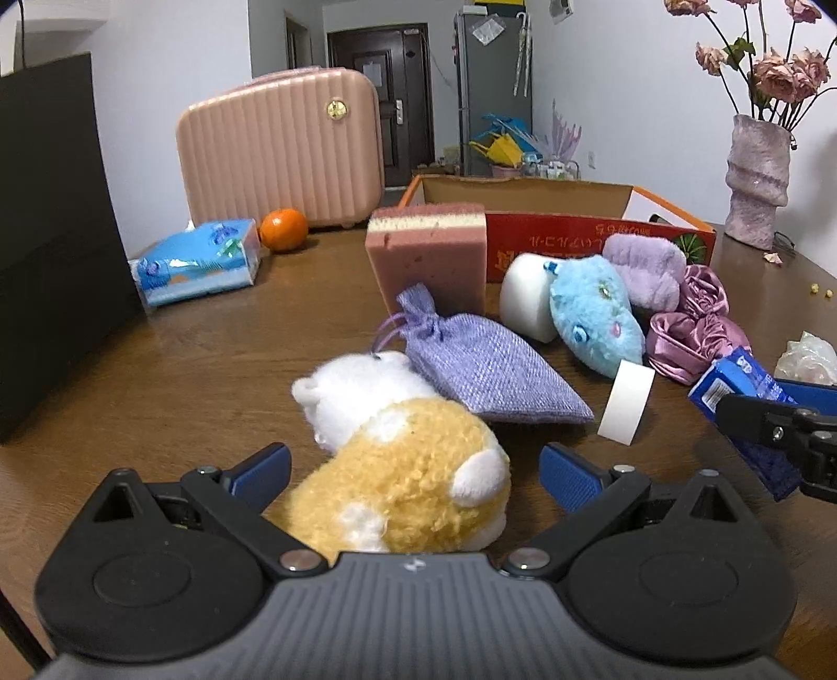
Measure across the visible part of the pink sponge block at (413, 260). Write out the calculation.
True span ≈ 6.8 cm
Opposite edges: (371, 262), (486, 258)
Span in pixels = √((486 − 371)² + (262 − 258)²) = 115 px
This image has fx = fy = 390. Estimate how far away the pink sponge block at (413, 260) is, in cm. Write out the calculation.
Distance from the camera = focal length × true span ÷ span in pixels = 390 × 6.8 ÷ 115 = 23.1 cm
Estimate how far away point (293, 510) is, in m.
0.115
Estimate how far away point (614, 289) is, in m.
0.229
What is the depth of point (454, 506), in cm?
12.2
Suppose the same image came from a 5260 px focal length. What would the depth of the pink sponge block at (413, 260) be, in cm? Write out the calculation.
Distance from the camera = focal length × true span ÷ span in pixels = 5260 × 6.8 ÷ 115 = 311.0 cm
